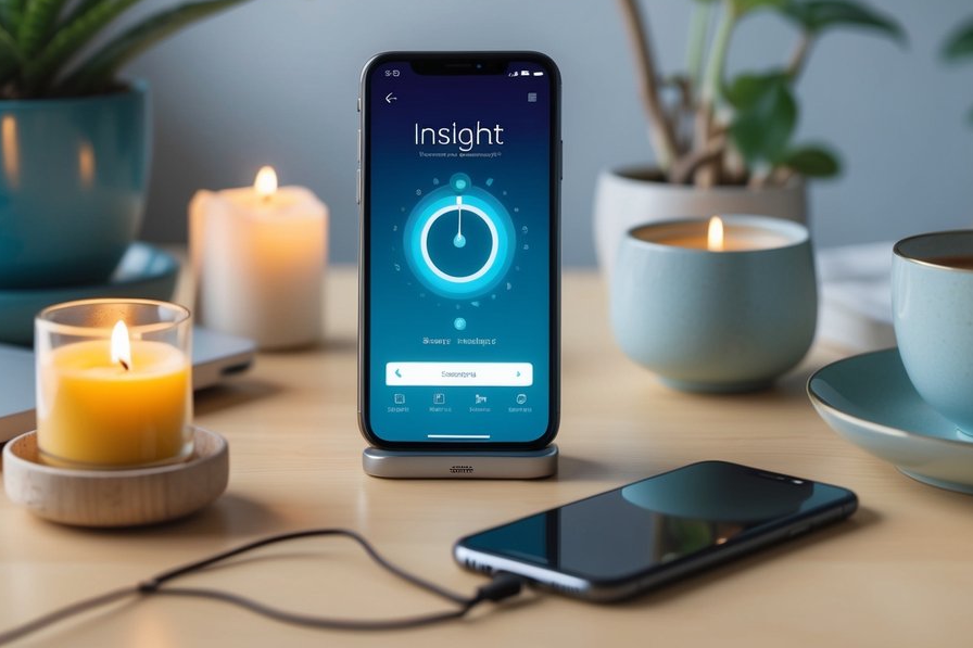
Can you tell if the teal saucer under pot at (14, 302) is closer to the camera than the upright smartphone at (459, 250)?

No

Can you tell if the wooden coaster is closer to the camera than the white ceramic pot at (678, 202)?

Yes

Can you tell if the teal ceramic plant pot at (16, 185) is closer to the camera than the black phone lying flat?

No

Can you tell if the point at (5, 252) is closer to the camera than the point at (414, 96)?

No

Camera distance of the point at (704, 233)?

~1.019 m

Checking: how far is the point at (799, 445) from my camera right now?

~0.914 m

